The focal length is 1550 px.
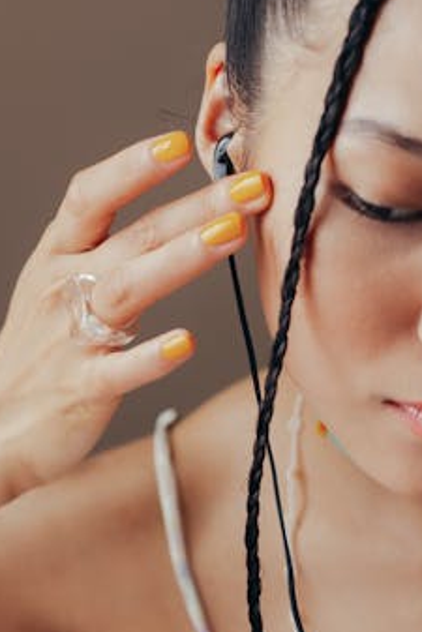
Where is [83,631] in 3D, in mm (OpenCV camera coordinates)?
(-82, 202, 984)

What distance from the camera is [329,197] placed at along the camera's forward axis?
75cm

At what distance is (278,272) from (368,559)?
9.4 inches

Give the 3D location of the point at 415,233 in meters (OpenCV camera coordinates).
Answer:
(0.09, -0.04, 0.73)

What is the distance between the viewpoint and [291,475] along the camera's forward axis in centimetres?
98

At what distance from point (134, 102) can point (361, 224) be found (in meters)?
0.90

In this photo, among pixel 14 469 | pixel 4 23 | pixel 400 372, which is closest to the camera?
pixel 400 372

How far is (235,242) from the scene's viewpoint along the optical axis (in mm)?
818

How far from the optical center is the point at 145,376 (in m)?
0.85

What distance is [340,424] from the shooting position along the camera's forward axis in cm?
82

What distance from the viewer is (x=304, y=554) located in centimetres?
96

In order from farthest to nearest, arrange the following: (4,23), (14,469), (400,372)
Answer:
(4,23)
(14,469)
(400,372)

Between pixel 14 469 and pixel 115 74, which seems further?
pixel 115 74

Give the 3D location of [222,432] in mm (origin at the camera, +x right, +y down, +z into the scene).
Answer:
(7, 75, 995)

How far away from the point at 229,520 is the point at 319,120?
0.32 m

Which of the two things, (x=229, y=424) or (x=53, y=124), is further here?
(x=53, y=124)

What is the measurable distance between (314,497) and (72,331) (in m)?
0.20

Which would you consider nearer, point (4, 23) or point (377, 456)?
point (377, 456)

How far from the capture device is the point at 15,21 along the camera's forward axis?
1.55m

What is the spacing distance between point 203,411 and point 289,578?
142mm

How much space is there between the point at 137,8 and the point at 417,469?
0.91 m

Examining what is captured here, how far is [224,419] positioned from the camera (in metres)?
1.00

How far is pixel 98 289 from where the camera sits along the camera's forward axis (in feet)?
2.84
